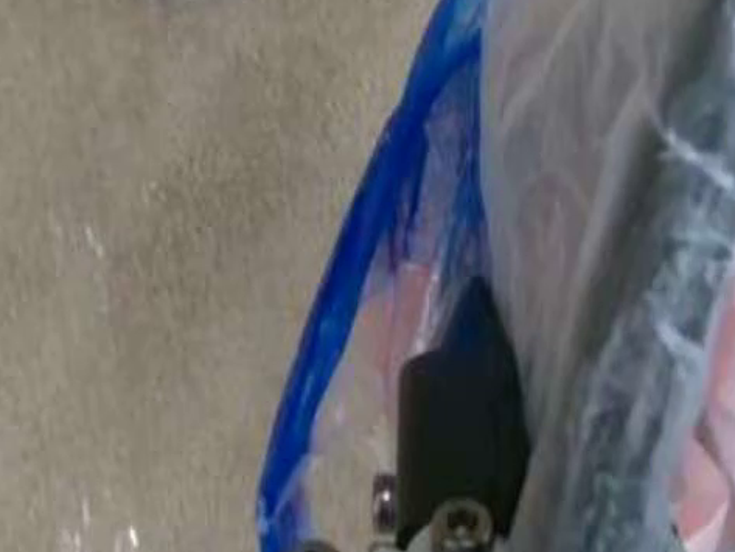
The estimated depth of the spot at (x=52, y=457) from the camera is 42 cm.
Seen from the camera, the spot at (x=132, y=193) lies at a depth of 44 cm.
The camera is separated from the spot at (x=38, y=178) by 43 cm.
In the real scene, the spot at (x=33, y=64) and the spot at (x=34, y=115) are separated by 2 cm, point to point.
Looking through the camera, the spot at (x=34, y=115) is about 43 cm away.
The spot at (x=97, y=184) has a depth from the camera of 43 cm.
